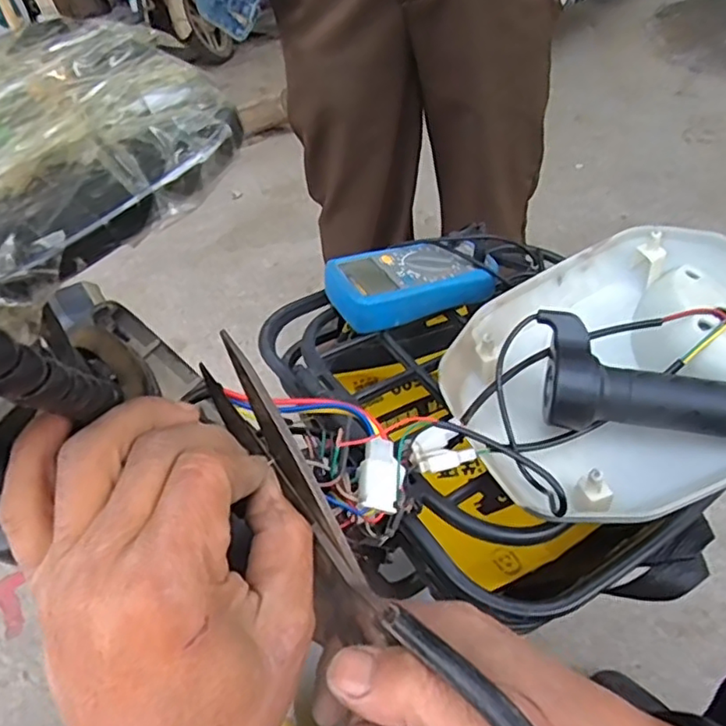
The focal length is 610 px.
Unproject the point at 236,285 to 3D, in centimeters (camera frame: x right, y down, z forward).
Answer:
(-31.9, -20.1, 154.5)

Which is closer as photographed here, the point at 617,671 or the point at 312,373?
the point at 312,373

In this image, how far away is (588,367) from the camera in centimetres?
36.8

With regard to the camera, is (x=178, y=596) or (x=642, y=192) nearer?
(x=178, y=596)

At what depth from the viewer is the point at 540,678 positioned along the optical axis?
223 mm

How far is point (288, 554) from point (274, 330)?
0.279 meters

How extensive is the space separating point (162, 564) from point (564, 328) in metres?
0.276

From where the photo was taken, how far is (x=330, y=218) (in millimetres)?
910

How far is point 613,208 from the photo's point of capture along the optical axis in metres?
1.538

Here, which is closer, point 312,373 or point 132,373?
point 132,373

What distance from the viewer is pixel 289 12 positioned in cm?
66.8

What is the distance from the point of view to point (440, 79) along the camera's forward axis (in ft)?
2.318

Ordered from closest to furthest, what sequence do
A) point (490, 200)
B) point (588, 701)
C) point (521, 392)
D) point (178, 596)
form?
point (178, 596) → point (588, 701) → point (521, 392) → point (490, 200)

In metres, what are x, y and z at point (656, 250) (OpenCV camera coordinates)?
(0.207, -0.080, 0.425)

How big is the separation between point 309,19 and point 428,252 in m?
0.346

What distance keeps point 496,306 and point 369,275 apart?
0.104m

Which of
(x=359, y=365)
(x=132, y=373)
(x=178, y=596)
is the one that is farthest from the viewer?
(x=359, y=365)

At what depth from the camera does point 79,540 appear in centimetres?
20.0

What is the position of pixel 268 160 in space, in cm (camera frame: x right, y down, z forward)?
(-30.5, -66.0, 194.8)

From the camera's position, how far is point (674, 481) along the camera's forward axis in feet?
1.227

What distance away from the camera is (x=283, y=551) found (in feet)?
0.749

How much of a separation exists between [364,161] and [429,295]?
40.0 centimetres

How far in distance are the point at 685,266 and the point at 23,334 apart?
0.426 metres
